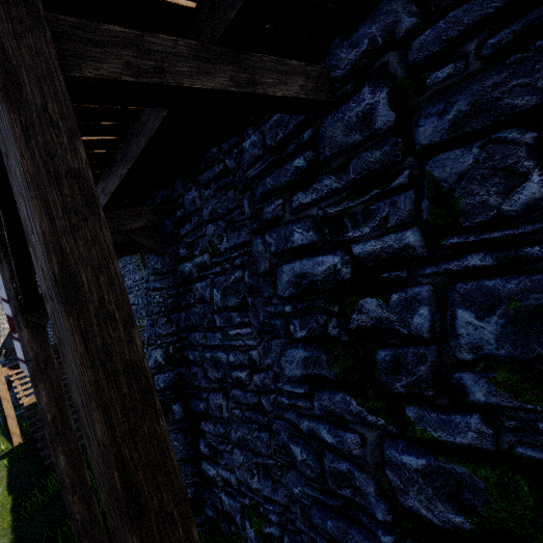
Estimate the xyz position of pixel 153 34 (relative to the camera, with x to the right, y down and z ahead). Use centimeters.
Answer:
(-69, -138, 182)

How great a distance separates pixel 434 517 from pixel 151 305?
4838 mm

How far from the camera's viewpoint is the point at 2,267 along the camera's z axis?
4397 mm

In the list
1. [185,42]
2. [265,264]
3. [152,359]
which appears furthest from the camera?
[152,359]

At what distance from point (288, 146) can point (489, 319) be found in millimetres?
2327

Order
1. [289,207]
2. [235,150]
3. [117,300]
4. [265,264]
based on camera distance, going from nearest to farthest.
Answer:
[117,300], [289,207], [265,264], [235,150]

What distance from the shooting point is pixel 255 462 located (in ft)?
14.2

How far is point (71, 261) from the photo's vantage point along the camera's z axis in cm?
131

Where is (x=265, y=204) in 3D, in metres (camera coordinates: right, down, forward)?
(-0.07, -0.78, 3.75)

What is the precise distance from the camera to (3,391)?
42.2 feet

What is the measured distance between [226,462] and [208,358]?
4.62 feet

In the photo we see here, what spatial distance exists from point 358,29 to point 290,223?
1797mm

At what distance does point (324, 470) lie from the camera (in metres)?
3.45

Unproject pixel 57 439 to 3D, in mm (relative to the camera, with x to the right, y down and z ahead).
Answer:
(-2820, 2201, 4425)

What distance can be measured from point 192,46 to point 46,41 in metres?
0.88

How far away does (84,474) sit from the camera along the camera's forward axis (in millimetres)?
4603

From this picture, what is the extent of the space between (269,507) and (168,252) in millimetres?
3884

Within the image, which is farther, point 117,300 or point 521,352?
point 521,352

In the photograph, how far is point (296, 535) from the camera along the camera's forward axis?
154 inches

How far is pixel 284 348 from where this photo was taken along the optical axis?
3.71 m

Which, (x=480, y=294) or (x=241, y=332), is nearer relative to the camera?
(x=480, y=294)

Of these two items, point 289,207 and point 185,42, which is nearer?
point 185,42

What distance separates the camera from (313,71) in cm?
270
